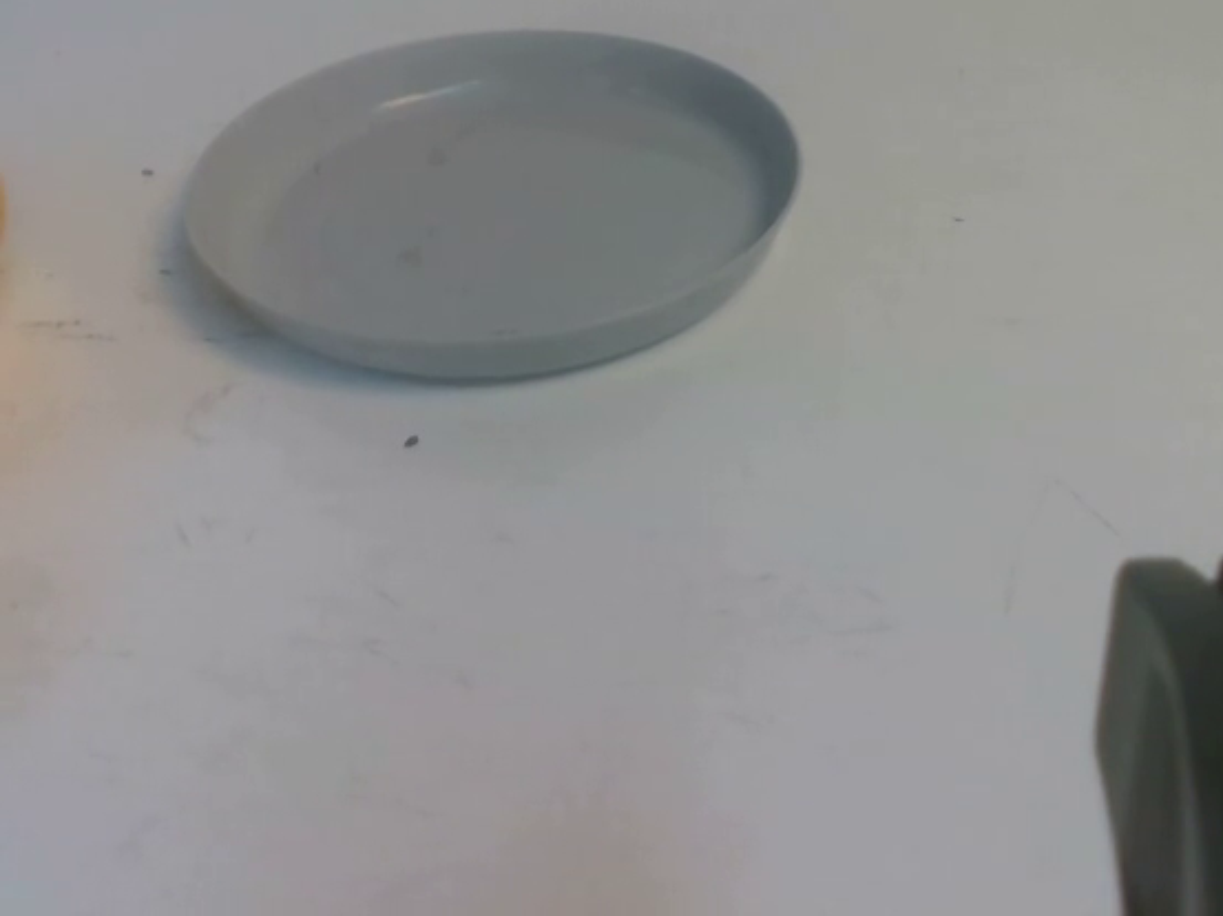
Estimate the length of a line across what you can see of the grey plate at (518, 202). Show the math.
True size: about 18.2 cm
Edge pixels: (186, 224), (793, 186)
Size in pixels = sqrt((793 - 186)^2 + (224 - 186)^2) = 608 px
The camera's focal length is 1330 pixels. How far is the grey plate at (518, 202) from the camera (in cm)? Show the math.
Depth = focal length * true size / size in pixels = 1330 * 18.2 / 608 = 39.8 cm
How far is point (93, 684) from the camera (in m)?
0.280
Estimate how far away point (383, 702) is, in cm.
27.8
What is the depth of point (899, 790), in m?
0.264
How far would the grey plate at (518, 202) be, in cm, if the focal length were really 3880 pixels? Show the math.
Depth = focal length * true size / size in pixels = 3880 * 18.2 / 608 = 116.1 cm
